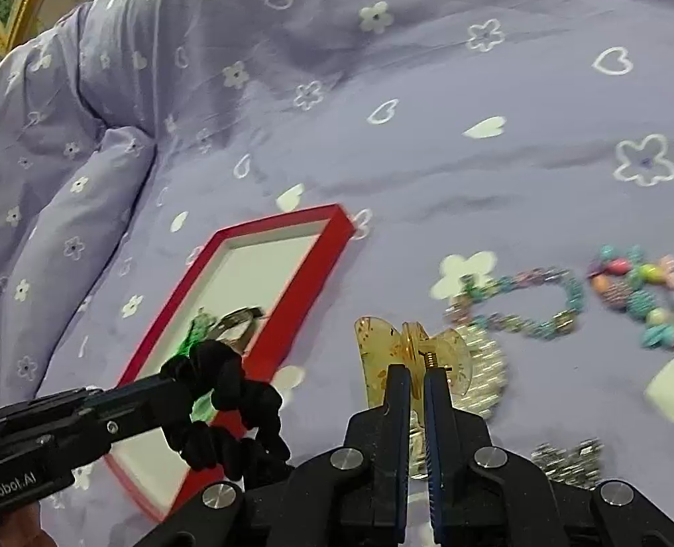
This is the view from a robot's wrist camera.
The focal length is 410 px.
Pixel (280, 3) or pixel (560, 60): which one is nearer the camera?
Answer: pixel (560, 60)
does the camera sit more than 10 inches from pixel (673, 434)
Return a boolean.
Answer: false
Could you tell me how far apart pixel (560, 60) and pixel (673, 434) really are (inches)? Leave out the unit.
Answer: 13.4
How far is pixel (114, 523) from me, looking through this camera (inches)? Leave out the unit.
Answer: 9.8
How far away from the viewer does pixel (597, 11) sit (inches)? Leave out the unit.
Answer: 11.4
